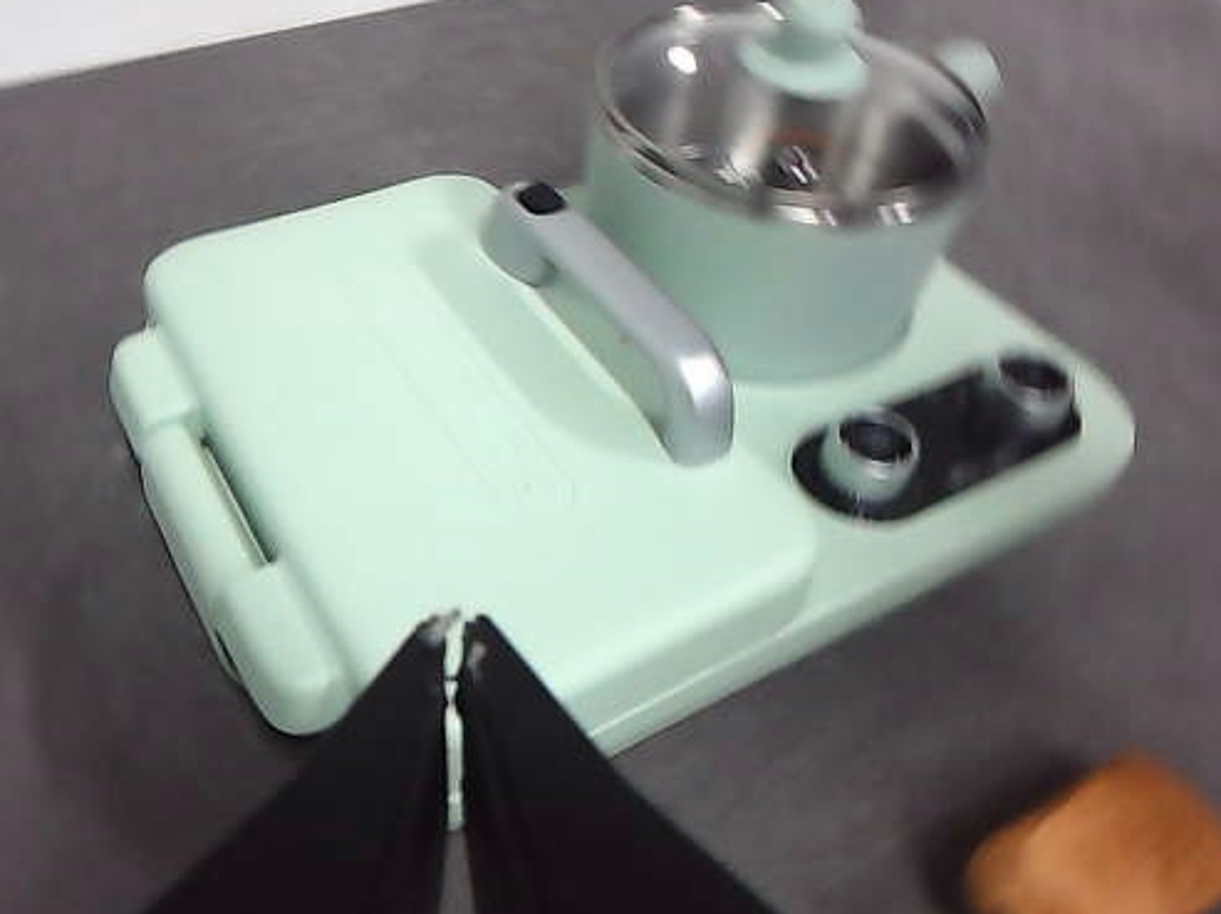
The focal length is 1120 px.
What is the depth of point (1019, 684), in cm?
43.3
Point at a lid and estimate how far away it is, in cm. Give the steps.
Pixel: (773, 110)
Opposite edges: (603, 50), (982, 148)
Apparent size = √((982 − 603)² + (148 − 50)²) = 391 px
Actual size ≈ 15.8 cm
Distance = focal length × actual size / apparent size = 1120 × 15.8 / 391 = 45.3 cm
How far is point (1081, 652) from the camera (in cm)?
44.4
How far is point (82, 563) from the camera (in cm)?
45.7
